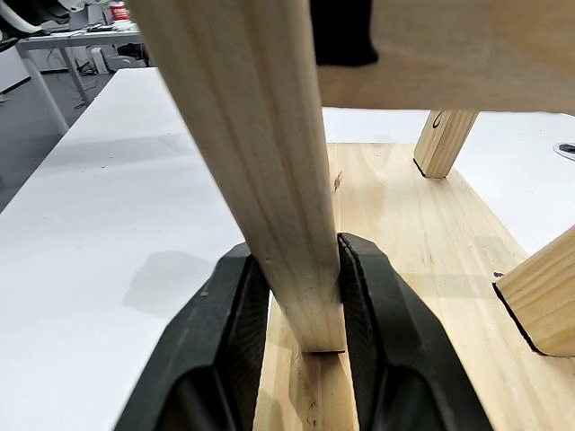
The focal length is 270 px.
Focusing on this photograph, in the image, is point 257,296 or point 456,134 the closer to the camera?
point 257,296

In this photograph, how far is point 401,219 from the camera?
0.21m

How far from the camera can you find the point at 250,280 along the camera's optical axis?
0.07 meters

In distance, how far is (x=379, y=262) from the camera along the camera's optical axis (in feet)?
0.23

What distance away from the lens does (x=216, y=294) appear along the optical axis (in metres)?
0.07

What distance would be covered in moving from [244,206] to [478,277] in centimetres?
16.1

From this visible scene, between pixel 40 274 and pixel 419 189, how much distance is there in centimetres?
29.0

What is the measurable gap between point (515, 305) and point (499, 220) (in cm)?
8.8

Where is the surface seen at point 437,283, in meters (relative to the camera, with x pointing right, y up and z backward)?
(0.082, -0.032, -0.160)

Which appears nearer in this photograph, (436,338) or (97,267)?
(436,338)

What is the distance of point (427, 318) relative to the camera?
60 millimetres

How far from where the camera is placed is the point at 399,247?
0.18 meters

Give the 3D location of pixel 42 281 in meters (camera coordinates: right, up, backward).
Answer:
(-0.166, -0.034, -0.177)

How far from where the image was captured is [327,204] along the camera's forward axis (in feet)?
0.20

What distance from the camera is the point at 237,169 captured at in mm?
55

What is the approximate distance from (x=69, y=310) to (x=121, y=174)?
16.3 cm

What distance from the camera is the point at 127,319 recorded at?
156 mm

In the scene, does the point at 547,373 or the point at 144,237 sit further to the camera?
the point at 144,237

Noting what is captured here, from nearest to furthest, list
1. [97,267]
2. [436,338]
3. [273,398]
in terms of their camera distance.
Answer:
[436,338], [273,398], [97,267]

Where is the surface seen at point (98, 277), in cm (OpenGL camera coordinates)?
(-13.1, -3.2, -18.0)

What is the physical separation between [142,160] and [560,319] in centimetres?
36.1

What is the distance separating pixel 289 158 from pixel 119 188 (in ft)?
0.87

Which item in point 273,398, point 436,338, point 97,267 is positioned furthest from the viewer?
point 97,267
